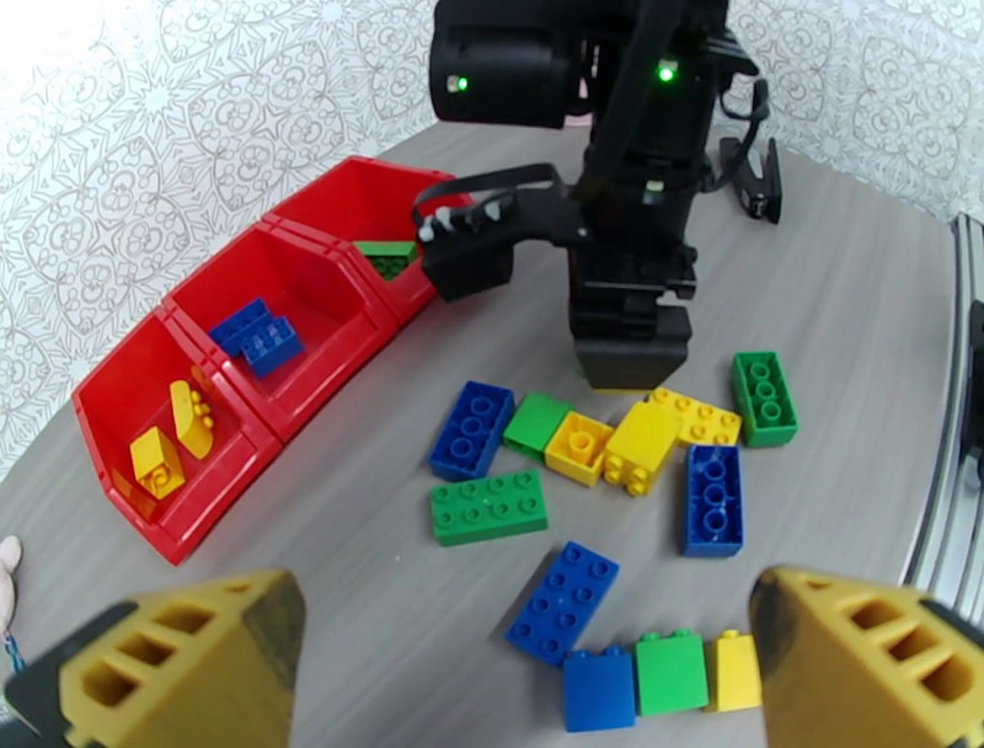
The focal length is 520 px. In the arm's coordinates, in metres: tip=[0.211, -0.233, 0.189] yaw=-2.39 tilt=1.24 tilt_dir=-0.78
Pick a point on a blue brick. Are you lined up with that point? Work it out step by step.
Blue brick: at (568, 596)
Spot straight below the gripper: (555, 695)
Error right in the image ≈ 0.010 m
Error up in the image ≈ 0.053 m
Image right, in the arm's axes = (cos(yaw), sin(yaw)) = (cos(-2.39), sin(-2.39)) = (-0.731, -0.683)
Image up, in the arm's axes = (-sin(yaw), cos(yaw)) = (0.683, -0.731)
Move = error right × image right + error up × image up = 0.010 × (-0.731, -0.683) + 0.053 × (0.683, -0.731) = (0.029, -0.046) m
Target = tip + move = (0.211, -0.233) + (0.029, -0.046) = (0.240, -0.279) m
Length of the move = √(0.029² + (-0.046)²) = 0.054 m
Lined up (within 0.02 m)? 0.054 ≥ 0.02, so no
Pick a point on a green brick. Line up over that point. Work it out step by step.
Green brick: at (503, 505)
Spot straight below the gripper: (555, 695)
Error right in the image ≈ -0.024 m
Error up in the image ≈ 0.106 m
Image right, in the arm's axes = (cos(yaw), sin(yaw)) = (cos(-2.39), sin(-2.39)) = (-0.731, -0.683)
Image up, in the arm's axes = (-sin(yaw), cos(yaw)) = (0.683, -0.731)
Move = error right × image right + error up × image up = -0.024 × (-0.731, -0.683) + 0.106 × (0.683, -0.731) = (0.090, -0.061) m
Target = tip + move = (0.211, -0.233) + (0.090, -0.061) = (0.301, -0.294) m
Length of the move = √(0.090² + (-0.061)²) = 0.109 m
Already lined up (within 0.02 m)? 0.109 ≥ 0.02, so no
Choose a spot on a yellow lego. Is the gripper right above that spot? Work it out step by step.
Yellow lego: at (576, 450)
Spot straight below the gripper: (555, 695)
Error right in the image ≈ 0.019 m
Error up in the image ≈ 0.139 m
Image right, in the arm's axes = (cos(yaw), sin(yaw)) = (cos(-2.39), sin(-2.39)) = (-0.731, -0.683)
Image up, in the arm's axes = (-sin(yaw), cos(yaw)) = (0.683, -0.731)
Move = error right × image right + error up × image up = 0.019 × (-0.731, -0.683) + 0.139 × (0.683, -0.731) = (0.081, -0.115) m
Target = tip + move = (0.211, -0.233) + (0.081, -0.115) = (0.292, -0.348) m
Length of the move = √(0.081² + (-0.115)²) = 0.141 m
Lined up (within 0.02 m)? 0.141 ≥ 0.02, so no
